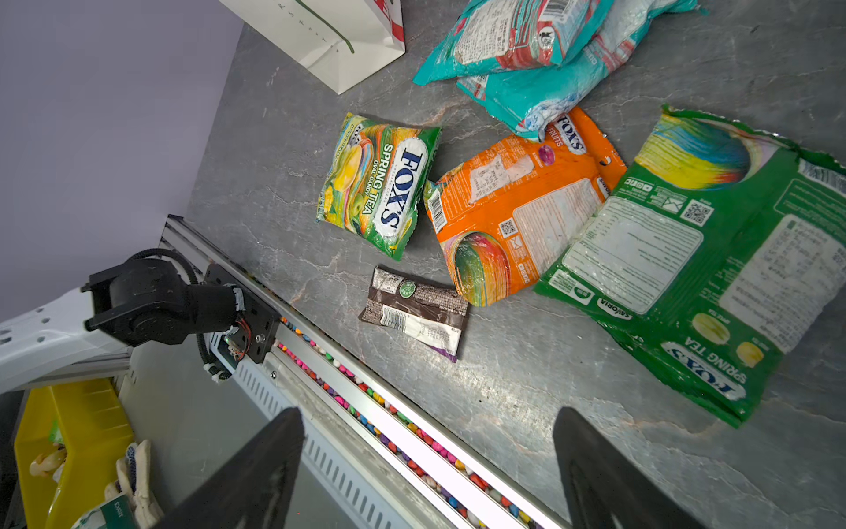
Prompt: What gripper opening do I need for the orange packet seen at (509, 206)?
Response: The real-world width of the orange packet seen at (509, 206) is close to 10.4 centimetres.

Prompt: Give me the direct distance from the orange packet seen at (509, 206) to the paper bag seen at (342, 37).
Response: Between the orange packet seen at (509, 206) and the paper bag seen at (342, 37), the distance is 26.4 centimetres.

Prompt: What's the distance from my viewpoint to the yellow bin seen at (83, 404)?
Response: From the lens, the yellow bin seen at (83, 404) is about 56.3 centimetres away.

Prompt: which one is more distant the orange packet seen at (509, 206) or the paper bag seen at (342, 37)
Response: Depth comparison of the orange packet seen at (509, 206) and the paper bag seen at (342, 37): the farther is the paper bag.

